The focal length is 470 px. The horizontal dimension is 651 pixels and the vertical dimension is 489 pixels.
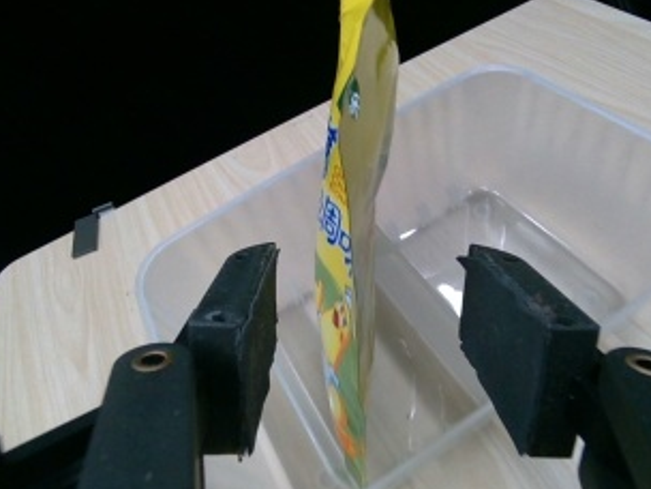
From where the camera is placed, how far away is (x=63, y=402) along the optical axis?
29.9cm

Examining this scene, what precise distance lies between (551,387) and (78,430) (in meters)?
0.070

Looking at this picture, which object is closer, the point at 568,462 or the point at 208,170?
the point at 568,462

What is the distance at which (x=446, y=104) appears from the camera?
274 millimetres

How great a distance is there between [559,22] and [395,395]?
38.6cm

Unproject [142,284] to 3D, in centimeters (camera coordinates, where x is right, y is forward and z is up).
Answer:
(-8.8, 22.3, -1.9)

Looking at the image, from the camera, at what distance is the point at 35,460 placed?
0.061 meters

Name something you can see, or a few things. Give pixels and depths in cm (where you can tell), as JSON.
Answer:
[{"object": "tub", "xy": [622, 157], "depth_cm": 22.4}, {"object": "pouch", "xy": [354, 254]}]

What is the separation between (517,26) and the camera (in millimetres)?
444

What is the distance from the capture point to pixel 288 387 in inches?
10.72

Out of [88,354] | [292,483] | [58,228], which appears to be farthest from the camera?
[58,228]

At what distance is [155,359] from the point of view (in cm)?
6.7

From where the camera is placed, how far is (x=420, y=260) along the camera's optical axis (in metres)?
0.304

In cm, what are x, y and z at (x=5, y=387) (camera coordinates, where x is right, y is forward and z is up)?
(-21.9, 31.6, -9.8)

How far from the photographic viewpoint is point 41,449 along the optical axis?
0.061 metres

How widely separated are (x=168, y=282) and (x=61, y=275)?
187 mm

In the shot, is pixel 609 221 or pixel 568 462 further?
pixel 609 221

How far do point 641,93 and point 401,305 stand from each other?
257 millimetres
